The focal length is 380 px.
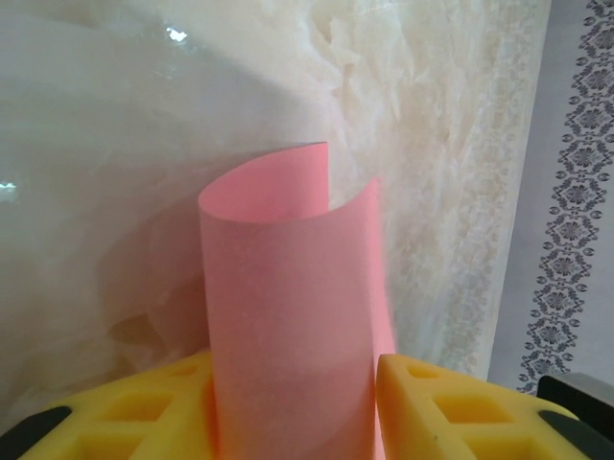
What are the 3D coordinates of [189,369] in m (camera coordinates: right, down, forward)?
(-0.024, 0.029, 0.081)

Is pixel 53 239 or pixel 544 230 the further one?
pixel 544 230

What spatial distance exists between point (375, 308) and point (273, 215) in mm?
106

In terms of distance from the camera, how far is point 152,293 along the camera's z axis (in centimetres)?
9.6

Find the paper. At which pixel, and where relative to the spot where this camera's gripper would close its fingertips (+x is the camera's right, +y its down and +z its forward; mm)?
[288,307], offset (-3, -20, -23)

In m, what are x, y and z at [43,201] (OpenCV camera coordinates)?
(-0.050, -0.006, 0.073)

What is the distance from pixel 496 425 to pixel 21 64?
0.335 feet

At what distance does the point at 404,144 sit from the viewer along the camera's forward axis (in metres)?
0.20

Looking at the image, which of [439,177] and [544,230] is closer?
[439,177]

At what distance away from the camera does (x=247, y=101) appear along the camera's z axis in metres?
0.11

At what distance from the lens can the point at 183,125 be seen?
0.311 ft

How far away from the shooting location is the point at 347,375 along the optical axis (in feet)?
0.26

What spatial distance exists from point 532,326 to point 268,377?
0.72 meters

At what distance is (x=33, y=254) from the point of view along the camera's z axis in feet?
0.24

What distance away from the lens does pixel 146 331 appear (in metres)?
0.10

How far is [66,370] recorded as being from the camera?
0.268 ft

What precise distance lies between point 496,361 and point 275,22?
29.29 inches

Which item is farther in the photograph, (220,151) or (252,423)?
(220,151)
